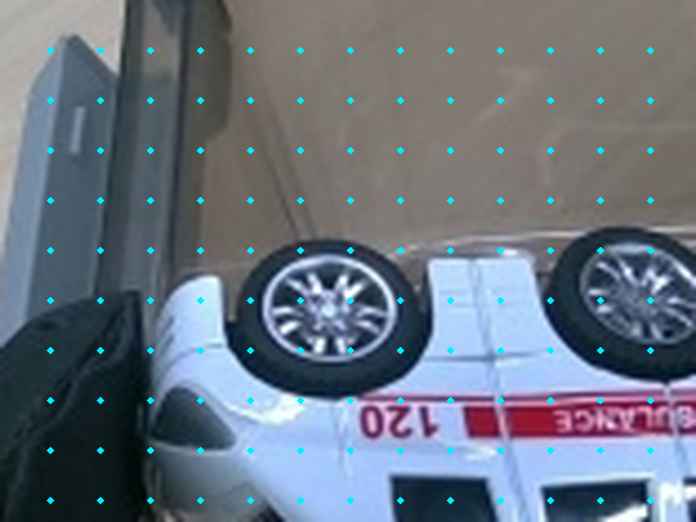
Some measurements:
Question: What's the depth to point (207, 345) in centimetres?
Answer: Approximately 8.9 cm.

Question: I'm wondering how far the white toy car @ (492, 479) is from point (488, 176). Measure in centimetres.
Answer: About 20.8 cm apart.

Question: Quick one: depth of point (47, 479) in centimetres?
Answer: 7.4 cm or so.

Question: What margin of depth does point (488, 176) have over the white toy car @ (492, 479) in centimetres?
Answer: 20.2 cm behind.

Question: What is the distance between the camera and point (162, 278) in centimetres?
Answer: Roughly 11.1 cm from the viewpoint.

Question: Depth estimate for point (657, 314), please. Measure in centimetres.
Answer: 9.0 cm from the camera.

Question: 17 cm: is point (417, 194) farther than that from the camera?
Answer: Yes.

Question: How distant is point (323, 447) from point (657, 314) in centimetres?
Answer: Around 3.4 cm.

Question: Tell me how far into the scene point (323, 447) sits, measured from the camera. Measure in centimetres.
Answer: 8.4 cm or so.

